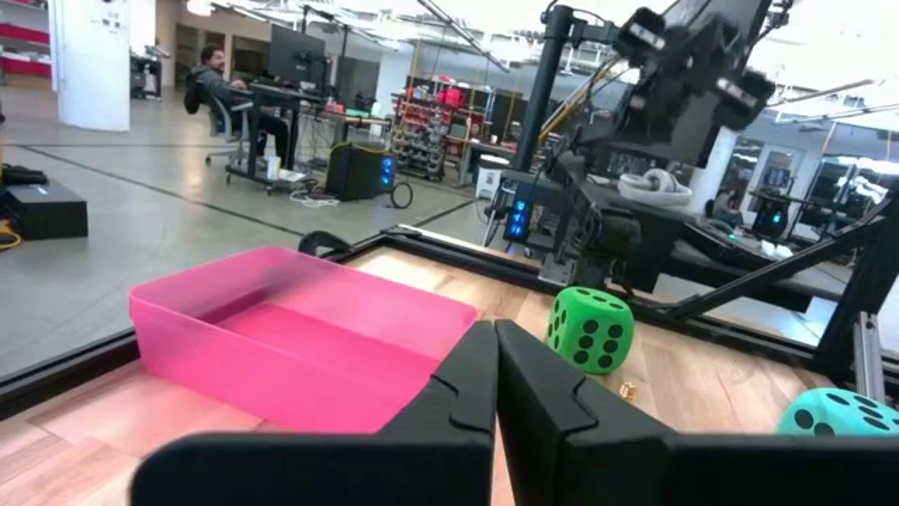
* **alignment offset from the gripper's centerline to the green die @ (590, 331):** 14.0cm right; 19.2cm down.
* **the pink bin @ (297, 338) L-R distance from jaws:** 17.0cm left.
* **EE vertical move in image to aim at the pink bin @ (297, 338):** Down.
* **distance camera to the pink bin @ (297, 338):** 46.3cm.
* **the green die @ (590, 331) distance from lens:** 50.2cm.
